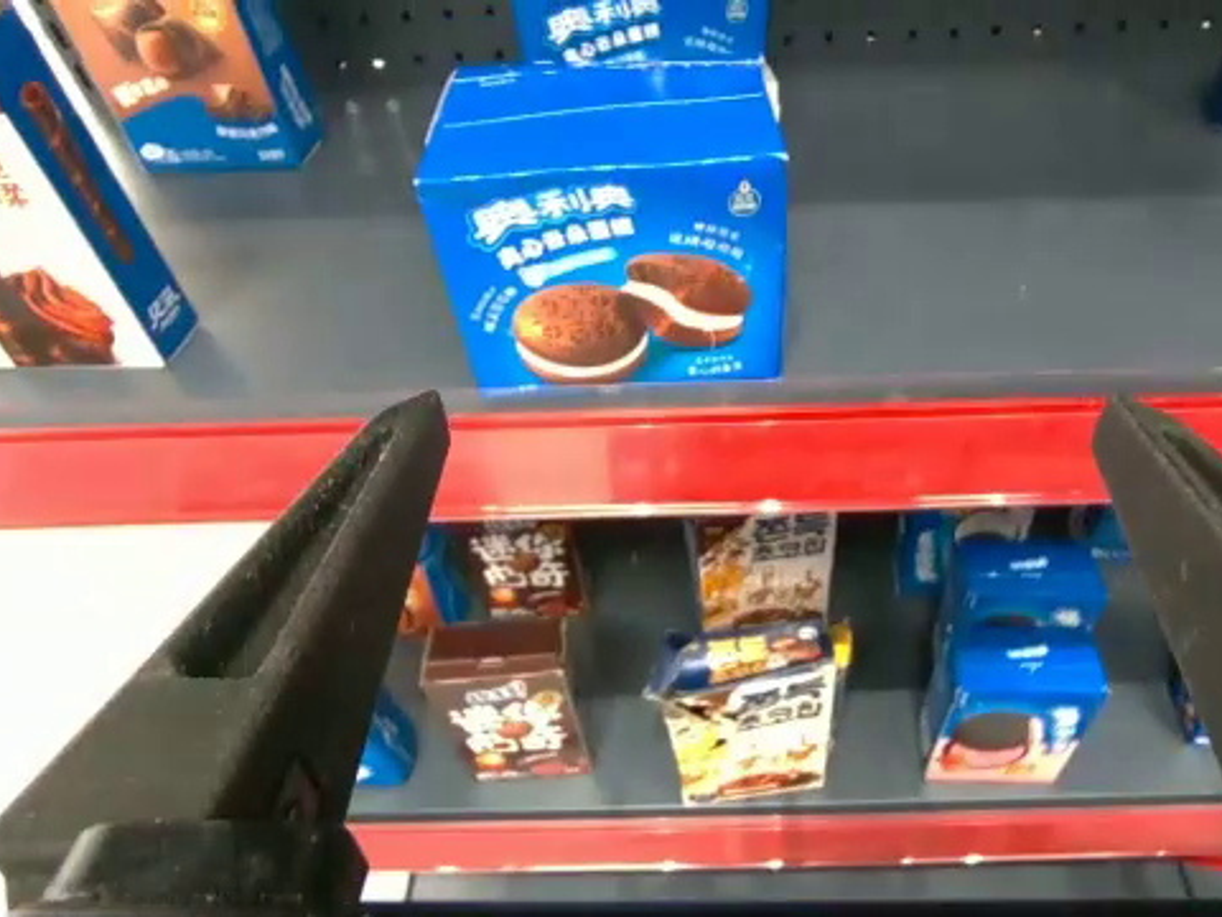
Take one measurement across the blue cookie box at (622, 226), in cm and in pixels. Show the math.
Actual span: about 10.3 cm
Edge pixels: (432, 230), (785, 224)
Apparent span = sqrt((785 - 432)^2 + (230 - 224)^2) = 353 px
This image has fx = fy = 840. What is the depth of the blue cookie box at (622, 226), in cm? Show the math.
Depth = focal length * actual span / apparent span = 840 * 10.3 / 353 = 24.5 cm
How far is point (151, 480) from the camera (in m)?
0.30
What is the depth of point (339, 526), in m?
0.10
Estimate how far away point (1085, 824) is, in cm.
57.6
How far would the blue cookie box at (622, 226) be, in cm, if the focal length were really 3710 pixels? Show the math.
Depth = focal length * actual span / apparent span = 3710 * 10.3 / 353 = 108.3 cm
